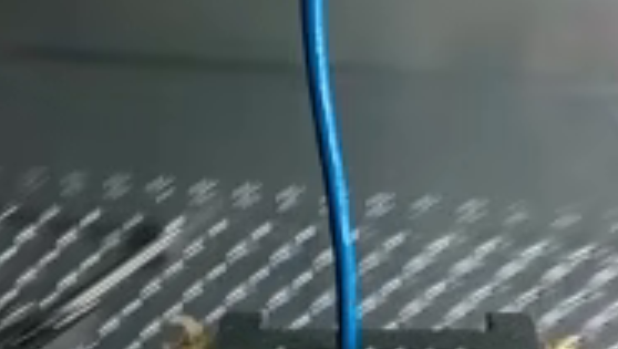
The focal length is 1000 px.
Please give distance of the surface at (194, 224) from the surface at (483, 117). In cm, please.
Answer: The surface at (483, 117) lies at a distance from the surface at (194, 224) of about 13.7 cm.
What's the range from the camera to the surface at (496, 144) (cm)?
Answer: Measured from the camera, the surface at (496, 144) is 41.9 cm away.
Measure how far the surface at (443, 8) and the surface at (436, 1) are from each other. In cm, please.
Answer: In the real scene, the surface at (443, 8) and the surface at (436, 1) are separated by 0.4 cm, point to point.
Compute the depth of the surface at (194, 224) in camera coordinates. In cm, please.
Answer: The camera is separated from the surface at (194, 224) by 45.1 cm.
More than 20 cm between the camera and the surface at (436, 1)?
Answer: yep
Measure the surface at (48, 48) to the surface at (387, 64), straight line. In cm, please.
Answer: The straight-line distance between the surface at (48, 48) and the surface at (387, 64) is 14.9 cm.
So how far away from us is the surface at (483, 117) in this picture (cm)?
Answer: From where the picture was taken, the surface at (483, 117) is about 41.8 cm away.
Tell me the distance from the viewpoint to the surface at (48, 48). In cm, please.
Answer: The range from the camera to the surface at (48, 48) is 45.0 cm.
